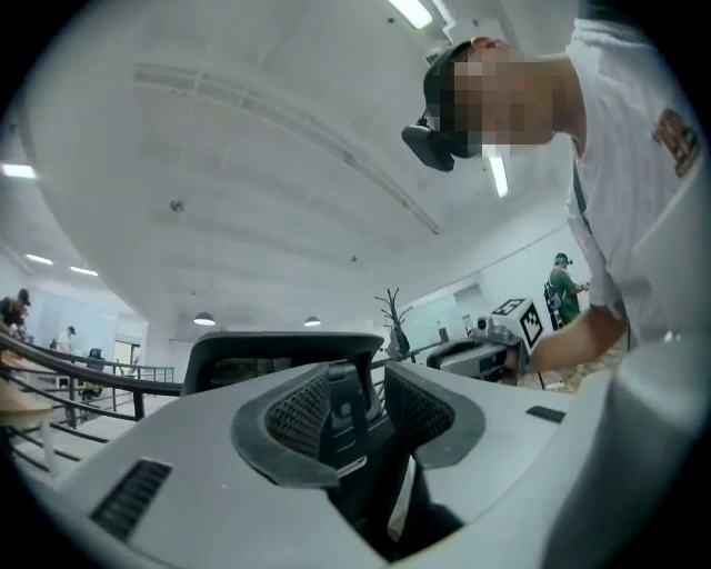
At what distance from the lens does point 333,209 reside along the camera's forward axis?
3.514 meters

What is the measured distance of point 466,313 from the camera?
5726 millimetres

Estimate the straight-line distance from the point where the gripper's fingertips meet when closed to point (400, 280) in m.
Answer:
5.437

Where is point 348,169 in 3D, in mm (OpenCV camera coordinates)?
(-153, -2039, 2683)

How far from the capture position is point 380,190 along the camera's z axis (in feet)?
9.941

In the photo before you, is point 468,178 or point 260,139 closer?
point 260,139

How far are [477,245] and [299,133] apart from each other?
4553mm

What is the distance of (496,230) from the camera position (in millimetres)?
3457

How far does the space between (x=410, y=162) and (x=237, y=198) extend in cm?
331.8

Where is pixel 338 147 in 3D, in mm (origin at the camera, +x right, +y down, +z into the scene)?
(-279, -2052, 2128)

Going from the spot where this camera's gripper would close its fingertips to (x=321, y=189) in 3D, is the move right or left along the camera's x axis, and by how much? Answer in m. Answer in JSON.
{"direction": "left", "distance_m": 0.692}

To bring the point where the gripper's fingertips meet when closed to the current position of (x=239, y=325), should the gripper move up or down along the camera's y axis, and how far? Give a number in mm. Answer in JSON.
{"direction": "down", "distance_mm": 1884}

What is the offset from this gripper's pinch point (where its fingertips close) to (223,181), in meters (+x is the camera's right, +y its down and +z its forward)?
(-2.330, -1.822, 2.105)

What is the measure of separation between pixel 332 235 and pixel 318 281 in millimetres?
2311

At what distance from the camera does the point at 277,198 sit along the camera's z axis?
114.95 inches

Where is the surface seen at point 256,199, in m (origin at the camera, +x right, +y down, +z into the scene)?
(-1.960, -1.624, 2.790)

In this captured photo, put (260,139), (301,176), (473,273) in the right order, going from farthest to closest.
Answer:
1. (473,273)
2. (301,176)
3. (260,139)

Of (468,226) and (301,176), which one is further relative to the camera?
(468,226)

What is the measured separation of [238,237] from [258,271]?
1448 millimetres

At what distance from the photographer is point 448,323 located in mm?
5998

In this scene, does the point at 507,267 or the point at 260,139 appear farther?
the point at 507,267

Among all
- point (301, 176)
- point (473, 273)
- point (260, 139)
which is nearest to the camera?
point (260, 139)

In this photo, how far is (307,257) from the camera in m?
4.805

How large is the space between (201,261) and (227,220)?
5.837ft

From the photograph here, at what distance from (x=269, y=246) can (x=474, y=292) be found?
6977 millimetres

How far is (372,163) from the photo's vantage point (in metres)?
2.490

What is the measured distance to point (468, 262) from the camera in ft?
12.951
